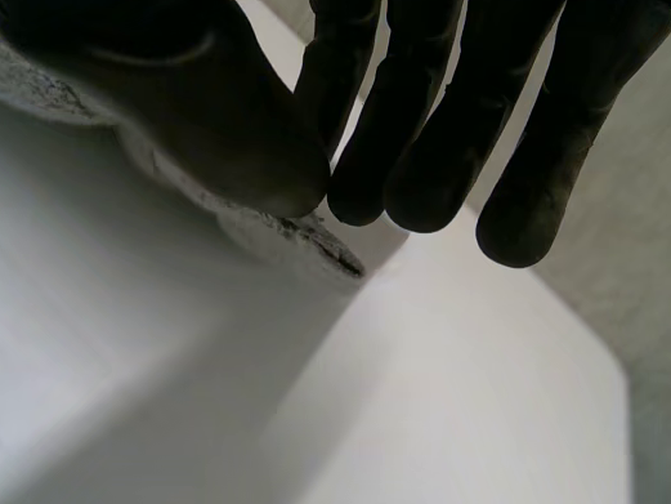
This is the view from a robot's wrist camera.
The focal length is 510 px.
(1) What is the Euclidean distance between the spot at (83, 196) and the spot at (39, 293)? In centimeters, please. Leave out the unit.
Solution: 7.6
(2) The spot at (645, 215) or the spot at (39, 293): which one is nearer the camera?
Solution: spot at (39, 293)
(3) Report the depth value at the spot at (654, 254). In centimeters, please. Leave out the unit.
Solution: 60.1
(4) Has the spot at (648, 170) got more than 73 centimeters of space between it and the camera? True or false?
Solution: false
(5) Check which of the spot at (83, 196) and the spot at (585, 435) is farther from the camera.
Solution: spot at (585, 435)
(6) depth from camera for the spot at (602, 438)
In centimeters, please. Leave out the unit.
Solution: 48.1
